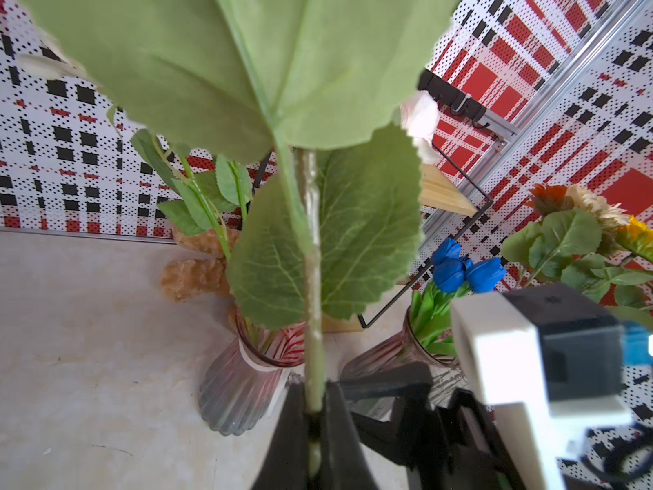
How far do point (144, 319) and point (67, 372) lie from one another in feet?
0.36

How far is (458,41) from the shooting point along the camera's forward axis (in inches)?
19.59

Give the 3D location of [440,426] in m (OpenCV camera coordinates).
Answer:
(0.069, 0.104, 0.174)

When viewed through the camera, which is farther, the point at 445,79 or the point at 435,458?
the point at 445,79

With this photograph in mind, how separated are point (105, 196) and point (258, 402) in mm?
438

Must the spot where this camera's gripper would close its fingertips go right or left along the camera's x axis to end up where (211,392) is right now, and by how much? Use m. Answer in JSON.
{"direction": "left", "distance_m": 0.151}

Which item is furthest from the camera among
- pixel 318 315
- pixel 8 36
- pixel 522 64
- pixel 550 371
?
pixel 522 64

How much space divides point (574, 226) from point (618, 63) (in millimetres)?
401

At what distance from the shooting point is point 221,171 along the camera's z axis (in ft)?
0.73

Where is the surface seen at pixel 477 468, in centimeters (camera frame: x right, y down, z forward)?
(7.4, 10.3, 14.0)

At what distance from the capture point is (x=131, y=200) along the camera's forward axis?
50.4 cm

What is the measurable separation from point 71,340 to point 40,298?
82 mm

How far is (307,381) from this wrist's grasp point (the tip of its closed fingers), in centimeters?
2.2

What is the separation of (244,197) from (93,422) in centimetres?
33.7

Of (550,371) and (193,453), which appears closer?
(550,371)

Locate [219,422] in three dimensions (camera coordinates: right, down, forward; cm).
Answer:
(-14.3, 22.1, 36.2)

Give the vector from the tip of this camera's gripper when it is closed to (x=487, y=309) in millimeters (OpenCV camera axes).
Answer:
(69, -25, 19)

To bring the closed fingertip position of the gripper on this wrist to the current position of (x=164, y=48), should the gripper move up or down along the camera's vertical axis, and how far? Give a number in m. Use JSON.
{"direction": "up", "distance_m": 0.082}

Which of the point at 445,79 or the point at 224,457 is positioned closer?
the point at 224,457

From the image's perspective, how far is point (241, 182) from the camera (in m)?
0.24

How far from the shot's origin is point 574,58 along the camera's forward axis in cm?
61.3

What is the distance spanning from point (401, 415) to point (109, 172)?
548 mm

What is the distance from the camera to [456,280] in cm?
35.6

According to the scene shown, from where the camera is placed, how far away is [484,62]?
54.9 cm

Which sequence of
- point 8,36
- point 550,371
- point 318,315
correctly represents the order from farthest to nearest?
point 8,36, point 550,371, point 318,315

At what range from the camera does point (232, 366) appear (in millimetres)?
327

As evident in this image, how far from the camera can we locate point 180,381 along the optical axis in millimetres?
403
